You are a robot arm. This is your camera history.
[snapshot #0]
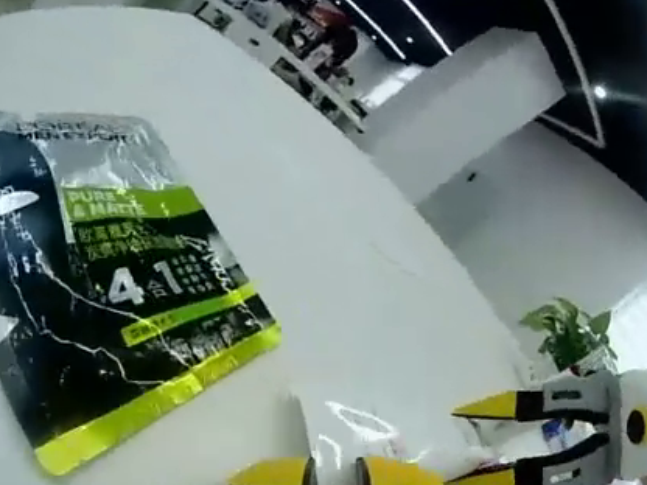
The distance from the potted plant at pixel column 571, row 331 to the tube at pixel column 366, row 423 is 99.2 centimeters.
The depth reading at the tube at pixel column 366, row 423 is 14.7 centimeters.
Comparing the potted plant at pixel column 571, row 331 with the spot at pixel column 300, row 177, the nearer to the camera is the spot at pixel column 300, row 177.
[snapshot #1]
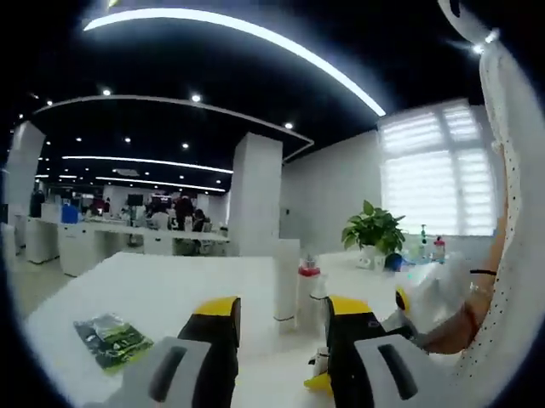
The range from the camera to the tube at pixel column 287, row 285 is 30.2 centimeters.
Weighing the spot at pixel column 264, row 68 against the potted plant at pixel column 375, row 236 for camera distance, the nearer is the potted plant at pixel column 375, row 236.
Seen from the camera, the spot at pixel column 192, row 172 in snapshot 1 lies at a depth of 457.6 centimeters.
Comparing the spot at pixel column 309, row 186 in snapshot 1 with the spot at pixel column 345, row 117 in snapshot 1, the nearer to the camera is the spot at pixel column 345, row 117 in snapshot 1.
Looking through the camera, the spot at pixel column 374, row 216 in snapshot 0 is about 46.2 centimeters away.
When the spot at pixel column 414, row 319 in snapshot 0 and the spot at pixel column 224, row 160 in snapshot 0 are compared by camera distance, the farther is the spot at pixel column 414, row 319 in snapshot 0.
